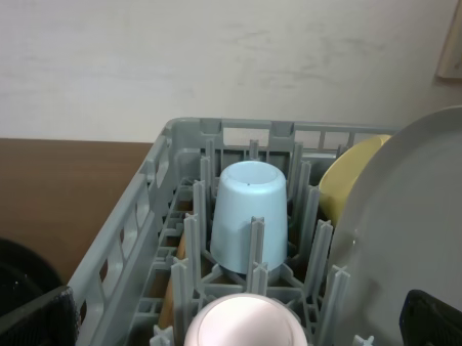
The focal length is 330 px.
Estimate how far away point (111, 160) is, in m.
0.564
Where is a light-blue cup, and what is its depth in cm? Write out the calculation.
Position in the image: (252, 196)
Opposite edges: (214, 217), (287, 217)
Apparent size = 287 - 214 = 73 px
Actual size ≈ 6.6 cm
Distance from the camera = focal length · actual size / apparent size = 330 · 6.6 / 73 = 29.8 cm
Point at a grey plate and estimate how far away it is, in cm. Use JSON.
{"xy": [450, 230], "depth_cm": 20.3}
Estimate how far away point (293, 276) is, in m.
0.315
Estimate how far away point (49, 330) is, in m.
0.081
